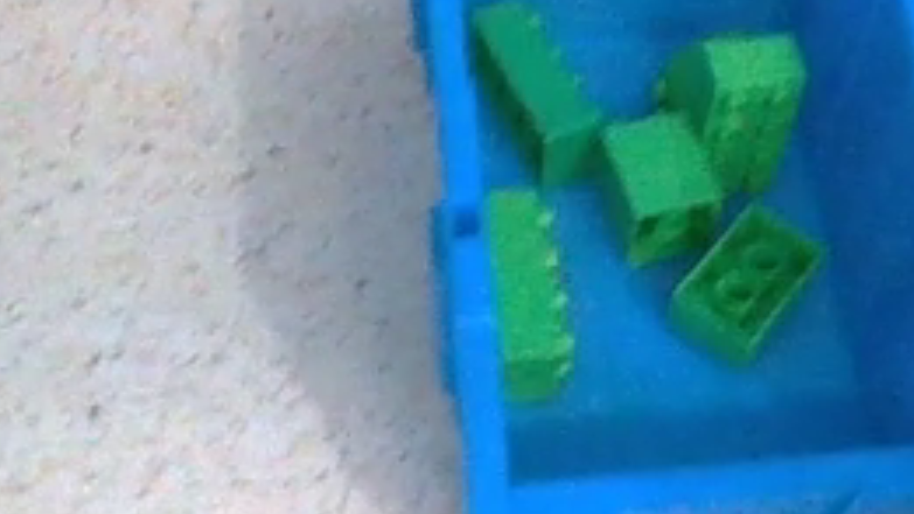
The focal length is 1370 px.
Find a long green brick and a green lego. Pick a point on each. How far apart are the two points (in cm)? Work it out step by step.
Long green brick: pixel (555, 117), depth ~ 47.1 cm
Green lego: pixel (765, 263), depth ~ 47.0 cm
Difference in the image plane ~ 8.8 cm
Depth difference = 47.1 - 47.0 = 0.1 cm
Distance = sqrt(difference in the image plane**2 + depth difference**2) = sqrt(8.8**2 + 0.1**2) = 8.8 cm
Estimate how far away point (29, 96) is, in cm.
49.2
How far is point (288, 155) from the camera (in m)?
0.49
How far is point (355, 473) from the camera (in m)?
0.44
